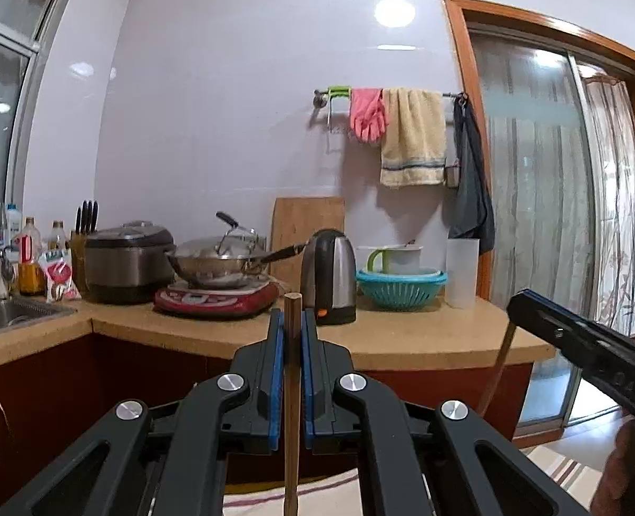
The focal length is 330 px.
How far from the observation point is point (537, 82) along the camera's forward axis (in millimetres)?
1220

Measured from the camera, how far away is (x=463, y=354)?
57.5 cm

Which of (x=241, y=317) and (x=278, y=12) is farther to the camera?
(x=278, y=12)

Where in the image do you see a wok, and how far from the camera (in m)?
(219, 263), 0.838 m

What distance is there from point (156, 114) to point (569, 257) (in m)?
2.130

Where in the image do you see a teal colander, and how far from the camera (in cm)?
(401, 286), 87.0 cm

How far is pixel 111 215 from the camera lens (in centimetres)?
128.2

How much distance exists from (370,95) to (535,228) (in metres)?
1.017

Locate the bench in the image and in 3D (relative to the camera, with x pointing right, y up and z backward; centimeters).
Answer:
(398,342), at (17.0, -17.6, -64.9)

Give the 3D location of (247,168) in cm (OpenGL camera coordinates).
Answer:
(-26.5, 34.3, -119.4)

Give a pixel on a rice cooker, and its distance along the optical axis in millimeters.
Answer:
(124, 263), 822 millimeters

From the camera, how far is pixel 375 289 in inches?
35.77

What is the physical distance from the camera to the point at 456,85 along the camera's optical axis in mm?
1067

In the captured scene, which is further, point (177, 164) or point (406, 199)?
point (177, 164)

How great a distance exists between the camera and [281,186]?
1183mm

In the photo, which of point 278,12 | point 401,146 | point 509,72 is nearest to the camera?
point 401,146

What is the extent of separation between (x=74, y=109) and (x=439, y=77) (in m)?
1.609

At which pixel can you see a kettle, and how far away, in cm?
(335, 284), 76.6 cm

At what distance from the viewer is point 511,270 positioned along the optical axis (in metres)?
1.348

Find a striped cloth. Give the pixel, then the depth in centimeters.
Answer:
(272, 505), 40.1 centimeters

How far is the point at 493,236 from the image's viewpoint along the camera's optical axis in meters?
0.995

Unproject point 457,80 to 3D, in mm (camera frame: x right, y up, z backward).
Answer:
(570, 686, -1065)

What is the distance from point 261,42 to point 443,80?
773 millimetres
